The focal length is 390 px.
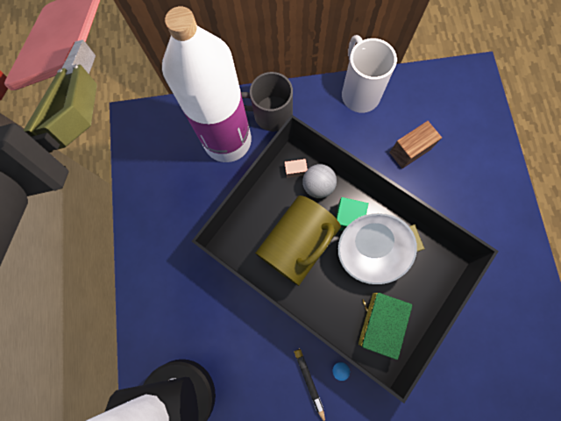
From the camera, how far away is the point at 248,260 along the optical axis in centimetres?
65.4

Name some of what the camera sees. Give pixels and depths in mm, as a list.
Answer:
- ball (341, 371): 589 mm
- mug (370, 64): 682 mm
- bottle (206, 87): 467 mm
- block (350, 211): 622 mm

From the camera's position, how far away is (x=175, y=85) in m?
0.470

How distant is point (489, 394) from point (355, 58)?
57.8cm

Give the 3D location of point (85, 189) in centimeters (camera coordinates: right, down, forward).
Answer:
(-51.8, -5.5, 102.9)

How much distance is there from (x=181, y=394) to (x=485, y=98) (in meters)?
0.700

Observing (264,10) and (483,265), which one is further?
(264,10)

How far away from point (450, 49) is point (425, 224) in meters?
1.150

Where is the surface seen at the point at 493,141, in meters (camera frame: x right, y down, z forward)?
(0.382, -0.123, 0.694)

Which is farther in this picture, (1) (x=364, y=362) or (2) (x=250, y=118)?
(2) (x=250, y=118)

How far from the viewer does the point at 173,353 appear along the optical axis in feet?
2.055

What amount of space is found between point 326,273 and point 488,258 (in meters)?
0.246

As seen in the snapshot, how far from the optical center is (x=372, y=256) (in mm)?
623

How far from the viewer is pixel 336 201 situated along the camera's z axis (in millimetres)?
674

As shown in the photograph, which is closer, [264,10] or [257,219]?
[257,219]

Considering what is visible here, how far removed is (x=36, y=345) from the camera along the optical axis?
0.753 metres

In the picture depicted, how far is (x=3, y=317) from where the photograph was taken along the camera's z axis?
2.219 feet

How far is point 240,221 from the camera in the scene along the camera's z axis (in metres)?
0.670
